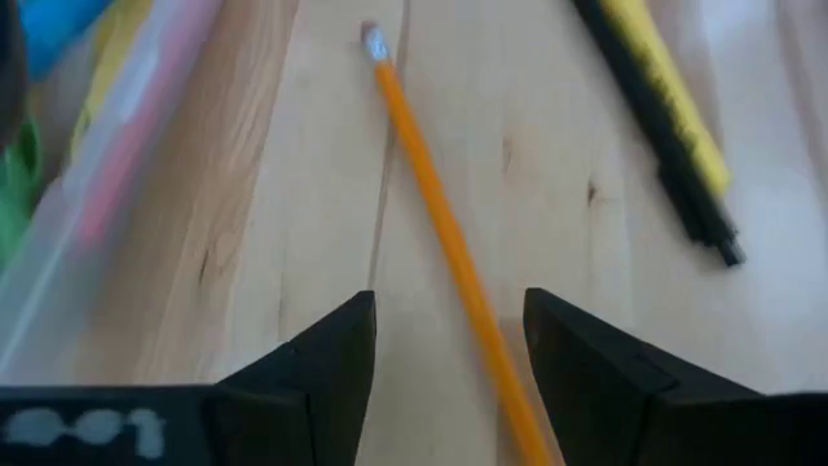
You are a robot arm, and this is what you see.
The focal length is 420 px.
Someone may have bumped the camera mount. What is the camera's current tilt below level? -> About 69 degrees
